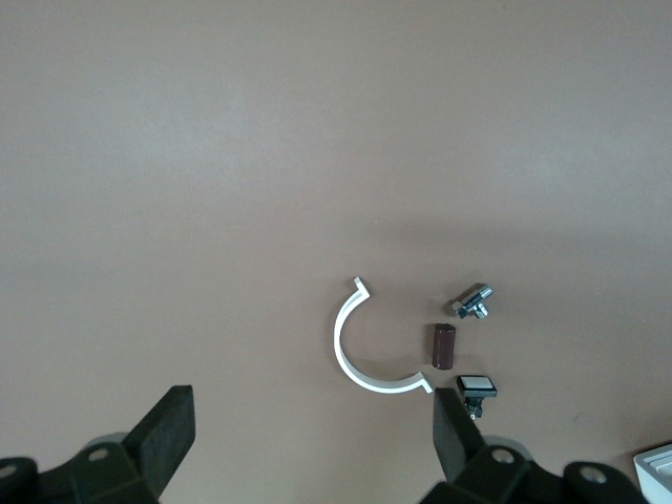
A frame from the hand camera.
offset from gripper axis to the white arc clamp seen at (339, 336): 10 mm right; 92 mm down
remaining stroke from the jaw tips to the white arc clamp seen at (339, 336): 425 mm
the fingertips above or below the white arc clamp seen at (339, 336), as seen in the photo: below
